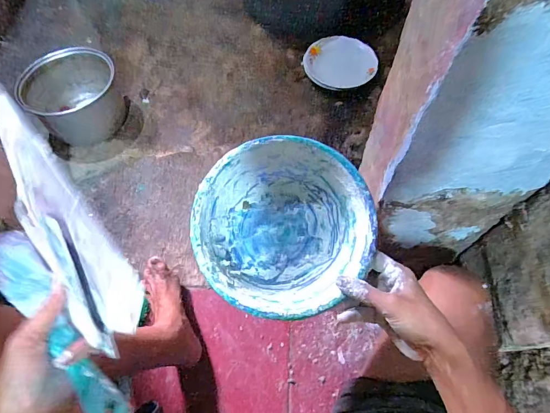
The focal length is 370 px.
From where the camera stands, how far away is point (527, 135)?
38.1cm

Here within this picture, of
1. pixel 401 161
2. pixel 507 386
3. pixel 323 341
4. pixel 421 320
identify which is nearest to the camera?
pixel 421 320

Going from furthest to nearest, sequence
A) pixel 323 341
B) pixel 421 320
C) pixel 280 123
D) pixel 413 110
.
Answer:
1. pixel 280 123
2. pixel 323 341
3. pixel 413 110
4. pixel 421 320

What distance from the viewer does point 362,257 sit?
40.9 centimetres

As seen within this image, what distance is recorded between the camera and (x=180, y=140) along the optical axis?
103.2 cm

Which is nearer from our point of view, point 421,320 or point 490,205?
point 421,320

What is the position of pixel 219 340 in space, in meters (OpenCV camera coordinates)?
(-0.111, 0.264, 0.732)

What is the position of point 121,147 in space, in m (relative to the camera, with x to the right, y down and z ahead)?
(-0.426, -0.162, 1.012)

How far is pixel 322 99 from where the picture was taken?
43.21 inches

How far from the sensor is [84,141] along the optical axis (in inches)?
39.44

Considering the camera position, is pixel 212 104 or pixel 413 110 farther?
pixel 212 104

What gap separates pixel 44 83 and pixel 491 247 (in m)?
1.134

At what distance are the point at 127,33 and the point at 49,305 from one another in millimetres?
1223

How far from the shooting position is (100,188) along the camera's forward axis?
92.4cm

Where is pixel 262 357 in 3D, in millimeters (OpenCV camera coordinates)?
(-26, 292, 718)

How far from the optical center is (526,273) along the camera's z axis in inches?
19.29

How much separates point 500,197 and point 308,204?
0.838 feet

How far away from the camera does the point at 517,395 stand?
0.588 metres

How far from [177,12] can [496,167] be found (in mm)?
1220

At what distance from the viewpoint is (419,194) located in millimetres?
504

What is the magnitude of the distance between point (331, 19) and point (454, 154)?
2.891 ft

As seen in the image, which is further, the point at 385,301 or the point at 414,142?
the point at 414,142

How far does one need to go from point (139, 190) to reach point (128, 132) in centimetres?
21.5
